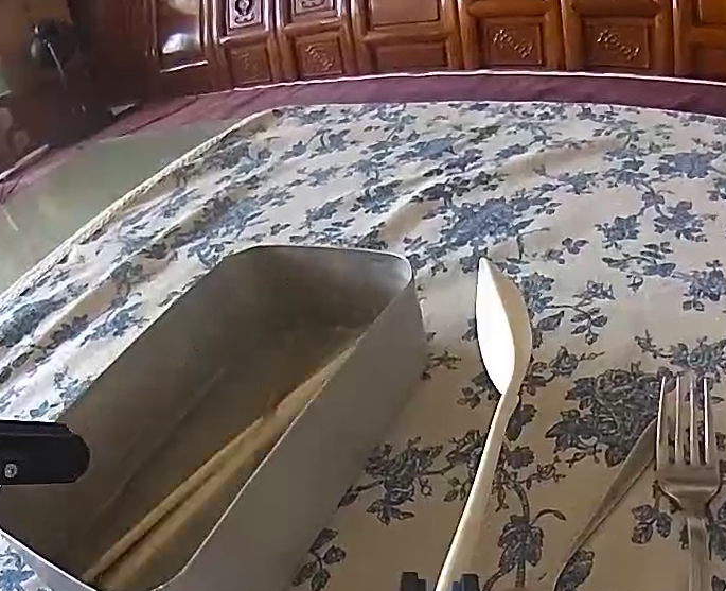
The depth of the spot at pixel 690,363 is 29.1 cm.
In camera coordinates, the spot at pixel 130,434 has a depth of 31.1 cm.
Relative to the camera, the spot at pixel 183,44 sits at a depth of 176.5 cm.
Taking depth into account, the spot at pixel 183,44 and the spot at pixel 502,39 are 95.1 cm apart.
The z-distance from the camera to the spot at pixel 502,39 is 129.1 cm.
The range from the camera to the spot at pixel 370,381 is 27.9 cm.
Measured point to point, the spot at pixel 370,381 and the spot at pixel 25,504 are 16.5 cm apart.
